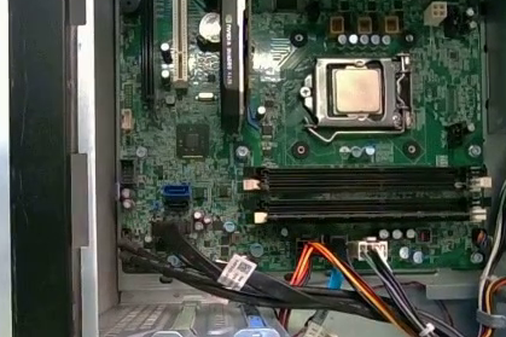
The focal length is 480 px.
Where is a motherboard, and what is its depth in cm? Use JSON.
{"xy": [327, 77], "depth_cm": 31.5}
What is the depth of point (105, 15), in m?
0.291
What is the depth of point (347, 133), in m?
0.316
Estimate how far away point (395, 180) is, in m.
0.312
